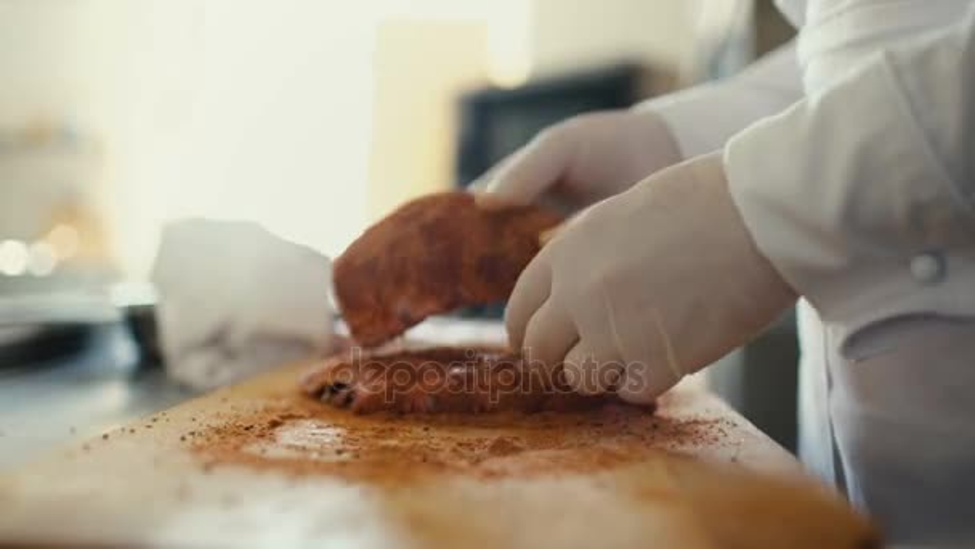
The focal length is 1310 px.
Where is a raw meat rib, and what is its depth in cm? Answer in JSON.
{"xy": [440, 382], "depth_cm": 75.6}
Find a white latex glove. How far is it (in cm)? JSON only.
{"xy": [647, 286], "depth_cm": 66.8}
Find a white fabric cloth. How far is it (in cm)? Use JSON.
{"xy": [238, 300], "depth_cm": 95.8}
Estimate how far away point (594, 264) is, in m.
0.680
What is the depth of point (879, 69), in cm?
60.4
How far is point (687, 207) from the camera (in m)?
0.659
